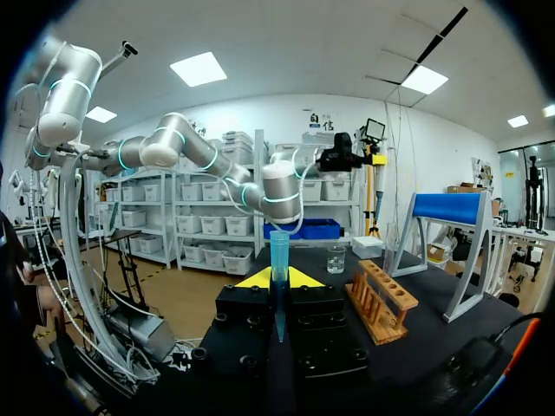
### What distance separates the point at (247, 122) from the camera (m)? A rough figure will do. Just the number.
2.6

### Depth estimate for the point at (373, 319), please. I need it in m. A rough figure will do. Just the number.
0.3

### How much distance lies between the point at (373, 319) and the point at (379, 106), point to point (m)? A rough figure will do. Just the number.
3.2

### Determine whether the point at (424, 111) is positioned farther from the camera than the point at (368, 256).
Yes.

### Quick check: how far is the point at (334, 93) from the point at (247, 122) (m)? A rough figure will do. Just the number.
1.5

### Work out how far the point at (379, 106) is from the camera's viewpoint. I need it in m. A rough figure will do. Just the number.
2.4

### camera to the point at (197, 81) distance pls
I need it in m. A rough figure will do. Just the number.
1.9

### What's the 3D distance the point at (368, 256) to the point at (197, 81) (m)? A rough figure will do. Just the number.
2.7

